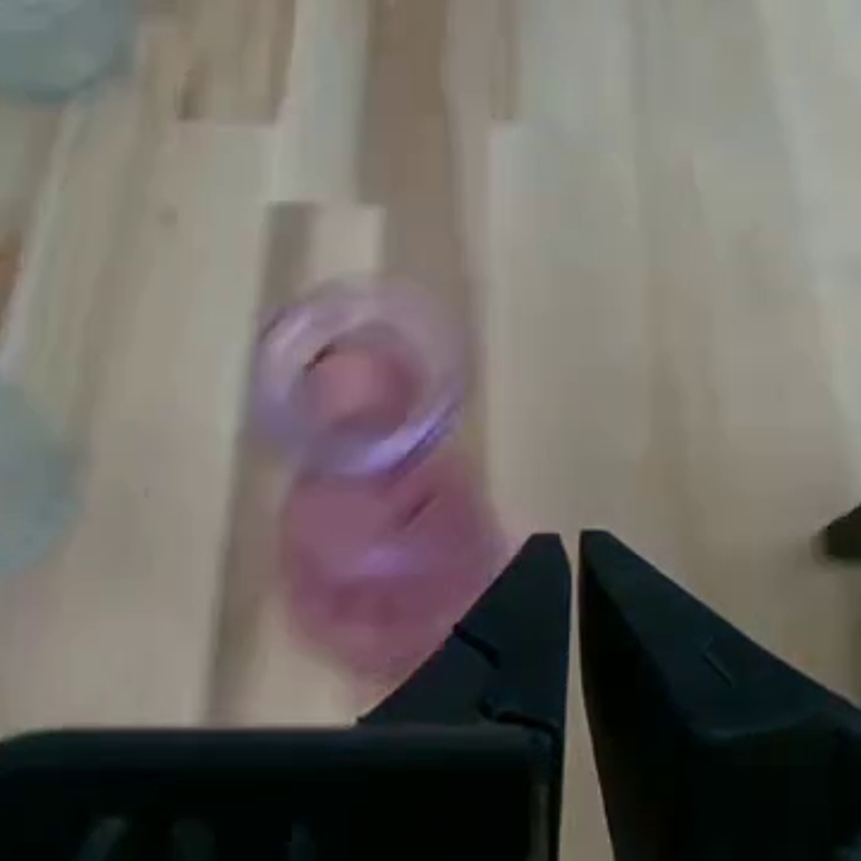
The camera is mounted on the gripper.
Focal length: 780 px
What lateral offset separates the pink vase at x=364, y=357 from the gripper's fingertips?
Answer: It's 32 mm to the left.
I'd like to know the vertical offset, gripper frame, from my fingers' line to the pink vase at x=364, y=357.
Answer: 22 mm up relative to the gripper axis.
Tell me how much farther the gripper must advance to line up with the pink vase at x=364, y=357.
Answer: About 29 mm, forward only.
